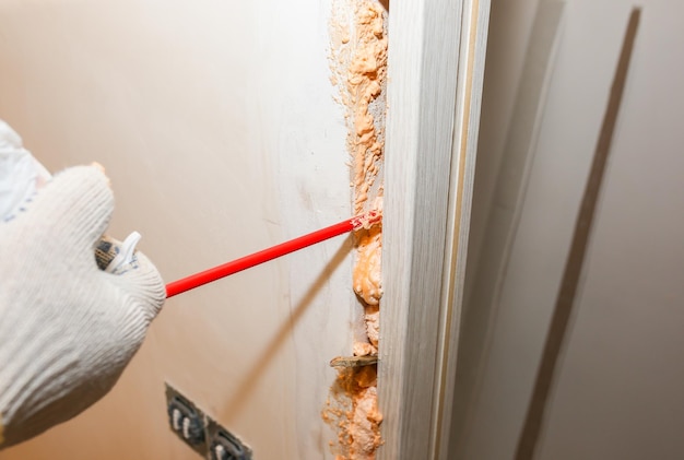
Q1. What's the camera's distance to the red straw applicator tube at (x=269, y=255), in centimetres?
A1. It's 57.2 cm away.

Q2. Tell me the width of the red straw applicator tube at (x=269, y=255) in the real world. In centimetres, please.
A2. It measures about 0.9 cm.

